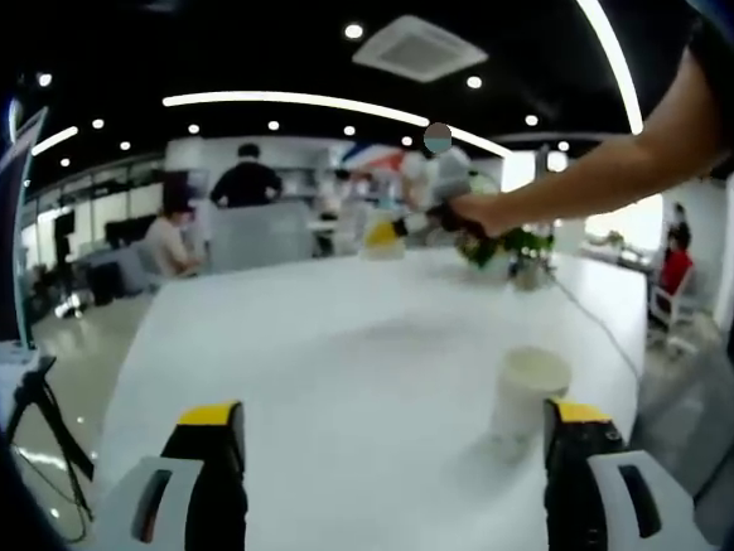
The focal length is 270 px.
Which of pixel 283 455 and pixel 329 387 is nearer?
pixel 283 455

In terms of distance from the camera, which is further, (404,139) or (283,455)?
(404,139)

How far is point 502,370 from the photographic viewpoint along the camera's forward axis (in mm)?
210

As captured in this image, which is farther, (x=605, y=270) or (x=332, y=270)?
(x=605, y=270)

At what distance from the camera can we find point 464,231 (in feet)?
1.308

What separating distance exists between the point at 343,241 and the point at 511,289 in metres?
2.211

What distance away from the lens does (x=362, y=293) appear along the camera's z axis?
29.74 inches

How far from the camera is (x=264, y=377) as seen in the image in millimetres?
367

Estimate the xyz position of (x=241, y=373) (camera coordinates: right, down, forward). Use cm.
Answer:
(-20.0, 15.1, 37.1)

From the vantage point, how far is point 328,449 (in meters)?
0.243

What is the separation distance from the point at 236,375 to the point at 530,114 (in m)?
5.047

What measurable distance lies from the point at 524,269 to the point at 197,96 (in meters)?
3.770

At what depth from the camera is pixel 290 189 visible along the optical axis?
4869 millimetres

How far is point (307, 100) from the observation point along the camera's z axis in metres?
3.081

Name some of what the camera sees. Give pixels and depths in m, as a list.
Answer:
- bench (334,358): 0.428 m

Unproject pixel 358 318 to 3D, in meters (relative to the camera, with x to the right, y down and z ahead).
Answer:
(-0.018, 0.094, 0.588)

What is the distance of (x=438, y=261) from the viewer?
1194 millimetres

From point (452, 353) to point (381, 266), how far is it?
2.195 ft
